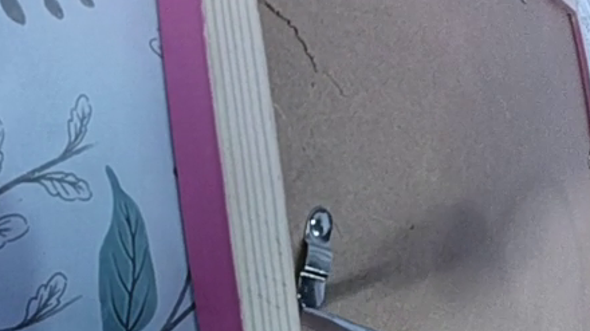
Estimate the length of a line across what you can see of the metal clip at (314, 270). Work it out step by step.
Actual size ~ 2.4 cm
Endpoints: (310, 307), (323, 208)
Size in pixels = sqrt((323 - 310)**2 + (307 - 208)**2) = 100 px
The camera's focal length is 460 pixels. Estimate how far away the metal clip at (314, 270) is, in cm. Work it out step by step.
Depth = focal length * actual size / size in pixels = 460 * 2.4 / 100 = 11.0 cm
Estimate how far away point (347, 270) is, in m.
0.11
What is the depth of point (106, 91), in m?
0.09
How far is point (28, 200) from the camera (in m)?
0.08
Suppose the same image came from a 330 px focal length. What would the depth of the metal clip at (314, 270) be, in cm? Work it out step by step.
Depth = focal length * actual size / size in pixels = 330 * 2.4 / 100 = 7.9 cm
